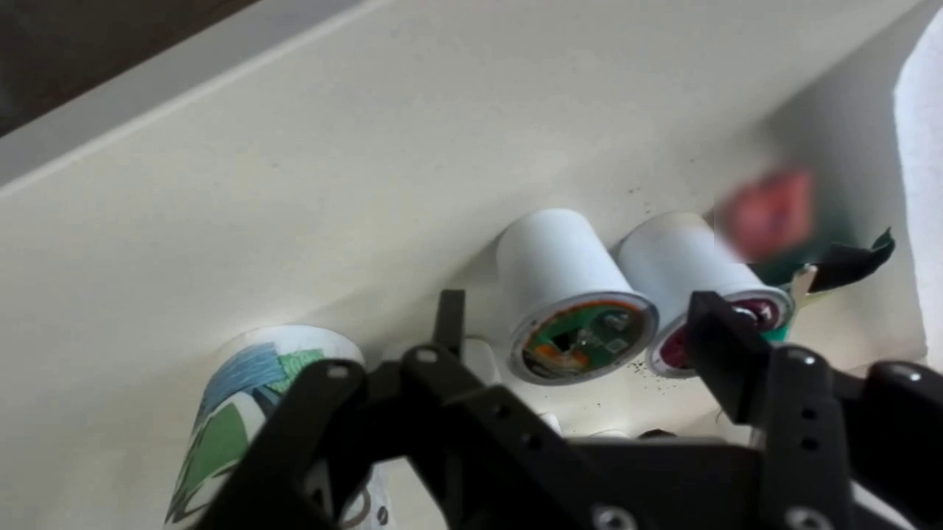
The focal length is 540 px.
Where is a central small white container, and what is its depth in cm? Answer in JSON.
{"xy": [580, 321], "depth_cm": 15.8}
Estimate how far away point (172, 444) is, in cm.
24.6
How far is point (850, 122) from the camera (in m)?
0.184
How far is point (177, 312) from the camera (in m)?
0.186
